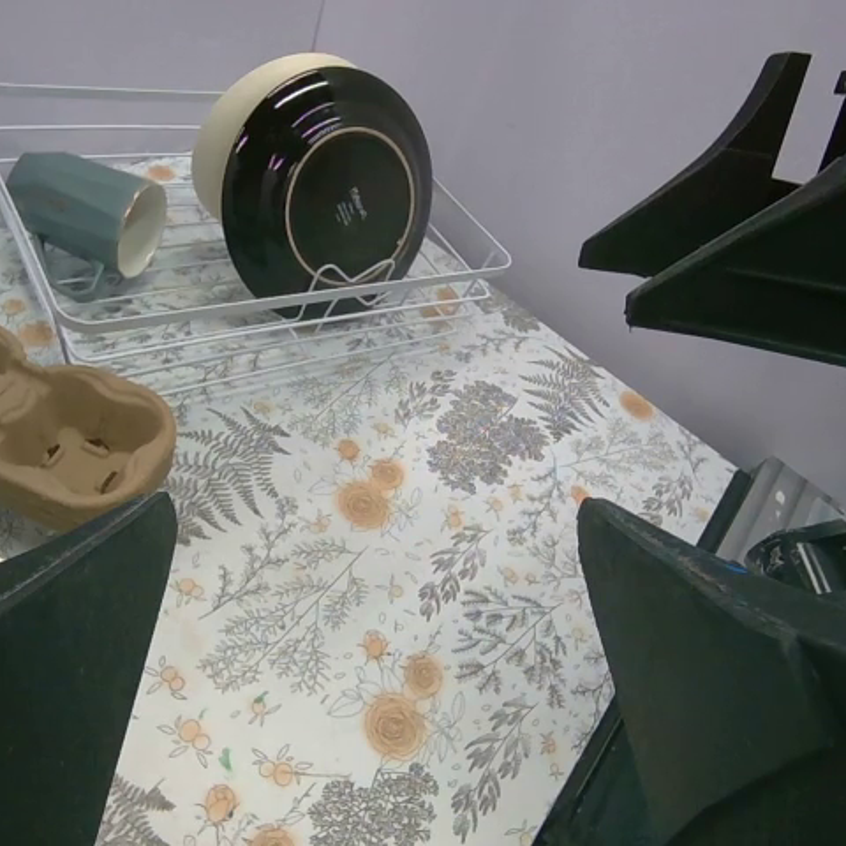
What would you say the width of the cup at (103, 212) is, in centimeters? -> About 7.5 centimeters.
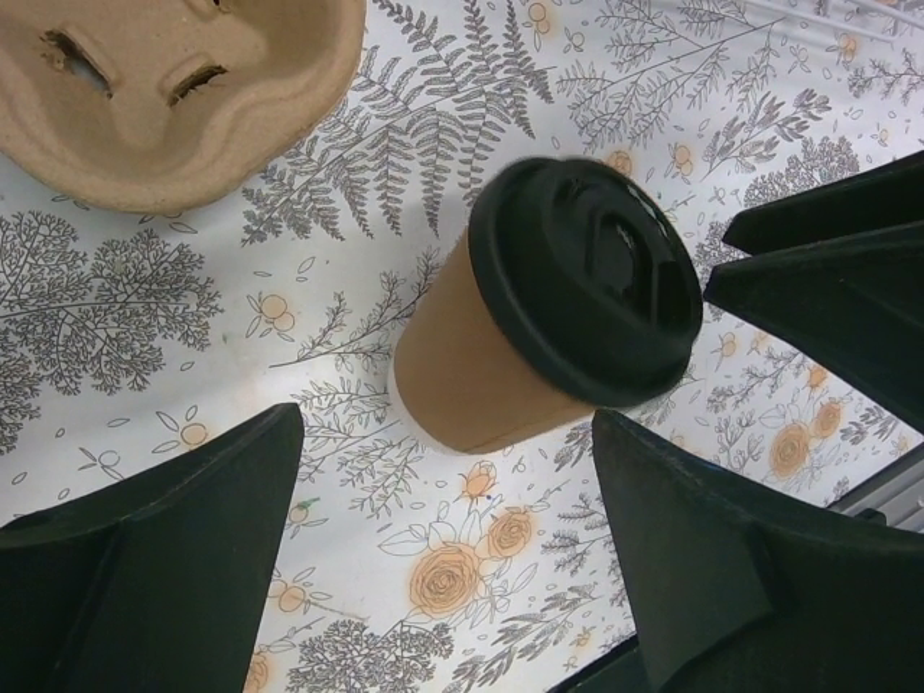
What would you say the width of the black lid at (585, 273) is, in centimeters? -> About 8.2 centimeters.
